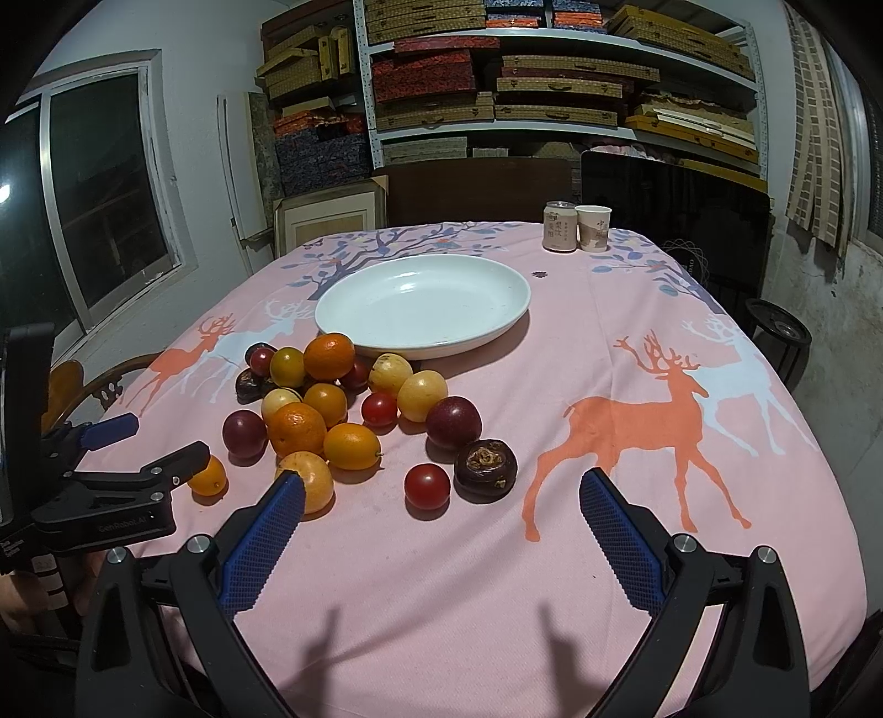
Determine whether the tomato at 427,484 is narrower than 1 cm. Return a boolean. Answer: false
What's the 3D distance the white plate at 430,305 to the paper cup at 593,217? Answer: roughly 36.8 cm
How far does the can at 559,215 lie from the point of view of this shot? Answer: The can at 559,215 sits about 53.8 cm away.
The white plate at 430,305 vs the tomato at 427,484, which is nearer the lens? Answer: The tomato is nearer.
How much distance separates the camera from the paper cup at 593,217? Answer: 53.1 cm from the camera.
